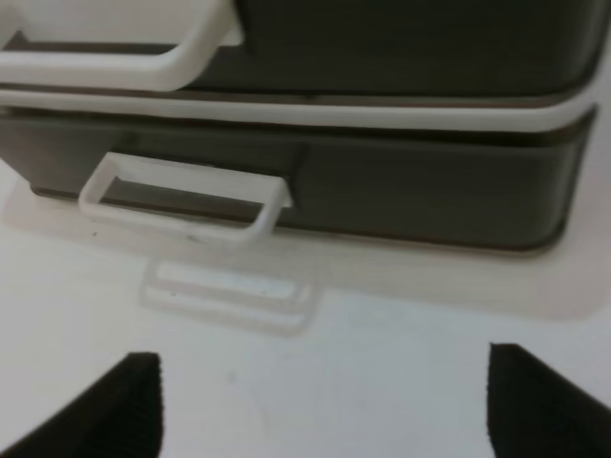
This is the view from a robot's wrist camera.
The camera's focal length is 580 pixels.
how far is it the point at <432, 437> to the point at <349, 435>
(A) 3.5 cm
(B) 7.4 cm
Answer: (A)
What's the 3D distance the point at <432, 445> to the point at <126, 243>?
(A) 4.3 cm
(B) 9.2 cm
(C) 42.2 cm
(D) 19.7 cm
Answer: (D)
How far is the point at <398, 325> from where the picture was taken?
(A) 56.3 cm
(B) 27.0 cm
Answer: (B)
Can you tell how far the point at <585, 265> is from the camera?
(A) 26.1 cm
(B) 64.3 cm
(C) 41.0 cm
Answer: (A)
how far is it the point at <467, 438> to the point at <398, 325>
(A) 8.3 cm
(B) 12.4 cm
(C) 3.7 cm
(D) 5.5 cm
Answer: (D)
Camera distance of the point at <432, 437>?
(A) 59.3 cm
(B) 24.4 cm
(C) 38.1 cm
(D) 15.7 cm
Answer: (B)
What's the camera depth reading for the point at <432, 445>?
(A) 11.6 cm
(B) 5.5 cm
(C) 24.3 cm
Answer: (C)
